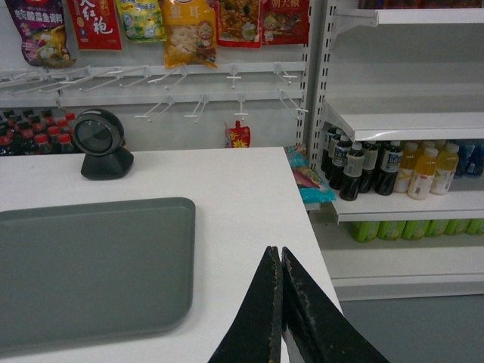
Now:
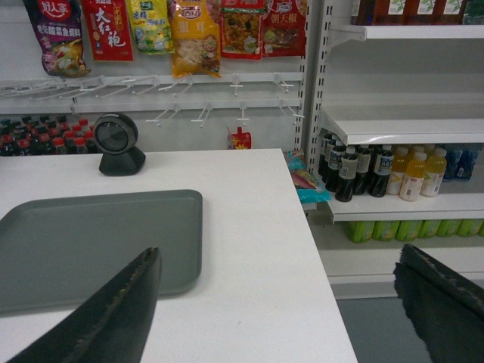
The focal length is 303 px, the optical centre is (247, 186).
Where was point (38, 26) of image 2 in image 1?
[16, 11]
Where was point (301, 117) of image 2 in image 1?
[304, 111]
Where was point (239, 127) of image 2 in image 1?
[237, 121]
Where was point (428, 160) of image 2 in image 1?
[439, 156]
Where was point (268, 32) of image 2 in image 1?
[268, 18]
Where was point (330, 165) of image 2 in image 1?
[335, 161]
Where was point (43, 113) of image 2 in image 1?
[26, 107]
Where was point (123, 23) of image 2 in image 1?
[109, 7]
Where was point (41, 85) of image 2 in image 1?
[22, 76]
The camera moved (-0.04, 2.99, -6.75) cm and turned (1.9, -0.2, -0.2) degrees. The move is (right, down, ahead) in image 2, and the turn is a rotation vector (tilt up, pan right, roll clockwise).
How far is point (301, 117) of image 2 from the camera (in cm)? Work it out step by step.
In image 1: (304, 111)
Lens distortion: small
With the camera's turn undone = (304, 111) rotated by (-1.9, 0.2, 0.2) degrees = (305, 122)
Shift in y = 122 − 117 = 5 px, too small to triangulate
Depth ≈ 121.7 cm
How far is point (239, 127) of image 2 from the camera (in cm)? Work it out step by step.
In image 1: (237, 121)
Lens distortion: small
With the camera's turn undone = (237, 121) rotated by (-1.9, 0.2, 0.2) degrees = (238, 131)
Shift in y = 131 − 127 = 4 px, too small to triangulate
Depth ≈ 119.9 cm
